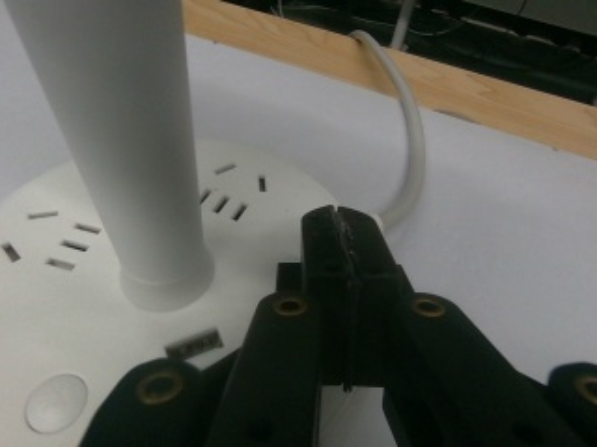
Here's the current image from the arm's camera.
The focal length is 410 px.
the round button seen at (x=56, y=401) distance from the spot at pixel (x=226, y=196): 0.069 m
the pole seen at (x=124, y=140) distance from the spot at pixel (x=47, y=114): 0.161 m
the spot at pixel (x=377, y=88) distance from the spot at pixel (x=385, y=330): 0.237 m
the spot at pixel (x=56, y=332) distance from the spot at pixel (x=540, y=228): 0.183 m
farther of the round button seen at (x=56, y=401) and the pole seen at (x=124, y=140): The round button
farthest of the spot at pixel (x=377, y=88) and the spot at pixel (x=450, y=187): The spot at pixel (x=377, y=88)
